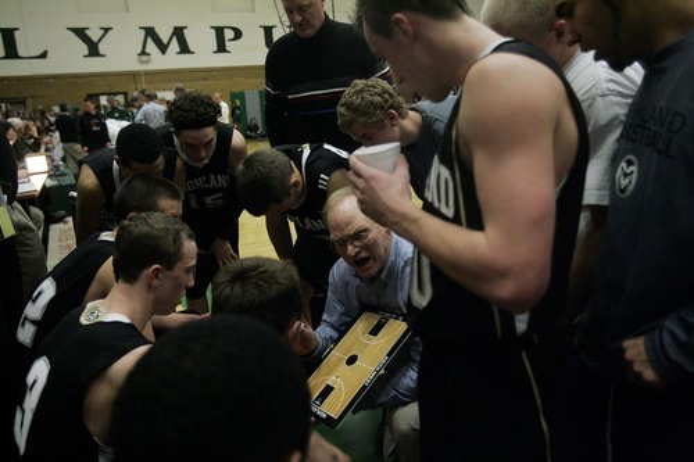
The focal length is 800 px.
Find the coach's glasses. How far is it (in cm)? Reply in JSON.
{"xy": [350, 240], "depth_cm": 245.9}
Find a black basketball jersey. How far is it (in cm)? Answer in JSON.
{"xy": [464, 210], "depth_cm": 148.3}
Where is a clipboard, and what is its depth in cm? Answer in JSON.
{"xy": [354, 364], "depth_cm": 227.0}
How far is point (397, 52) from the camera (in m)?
1.577
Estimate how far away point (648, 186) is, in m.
1.600
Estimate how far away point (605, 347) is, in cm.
173.4
